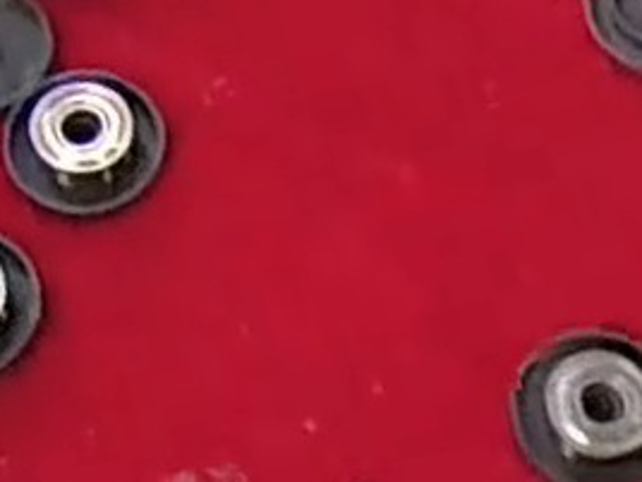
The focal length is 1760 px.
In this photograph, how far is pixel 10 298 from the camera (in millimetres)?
350

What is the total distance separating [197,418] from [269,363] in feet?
0.061

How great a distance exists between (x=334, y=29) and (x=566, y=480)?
112 mm

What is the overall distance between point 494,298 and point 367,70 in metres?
0.059

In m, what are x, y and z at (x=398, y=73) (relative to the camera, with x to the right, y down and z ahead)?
(0.017, -0.037, 0.386)

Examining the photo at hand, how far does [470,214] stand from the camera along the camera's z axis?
37.3 centimetres

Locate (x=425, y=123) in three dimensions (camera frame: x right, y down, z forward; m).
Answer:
(0.022, -0.025, 0.381)

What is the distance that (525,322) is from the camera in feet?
1.195

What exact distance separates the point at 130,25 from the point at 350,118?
5.3 cm

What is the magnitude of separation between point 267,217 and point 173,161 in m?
0.024

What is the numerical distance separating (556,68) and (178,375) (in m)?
0.109

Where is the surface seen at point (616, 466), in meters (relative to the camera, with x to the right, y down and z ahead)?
(0.056, 0.043, 0.346)

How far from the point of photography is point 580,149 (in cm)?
38.1

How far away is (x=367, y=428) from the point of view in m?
0.351

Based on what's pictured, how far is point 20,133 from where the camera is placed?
367 millimetres

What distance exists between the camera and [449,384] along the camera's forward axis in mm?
357

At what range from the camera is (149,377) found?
1.161 ft

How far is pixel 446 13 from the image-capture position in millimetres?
395
